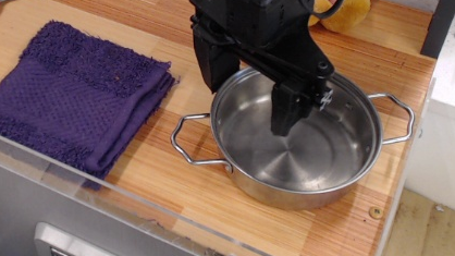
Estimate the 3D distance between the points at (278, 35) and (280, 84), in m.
0.027
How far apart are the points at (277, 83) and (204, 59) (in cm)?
5.9
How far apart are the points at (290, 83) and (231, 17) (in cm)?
4.9
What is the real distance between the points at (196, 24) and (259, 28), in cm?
6.0
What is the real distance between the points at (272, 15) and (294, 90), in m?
0.044
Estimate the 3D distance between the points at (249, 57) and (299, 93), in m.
0.040
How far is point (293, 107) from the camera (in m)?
0.370
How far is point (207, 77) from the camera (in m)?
0.429
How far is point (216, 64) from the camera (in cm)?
42.0
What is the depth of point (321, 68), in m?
0.352
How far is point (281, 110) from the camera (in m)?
0.379
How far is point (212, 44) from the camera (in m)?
0.404
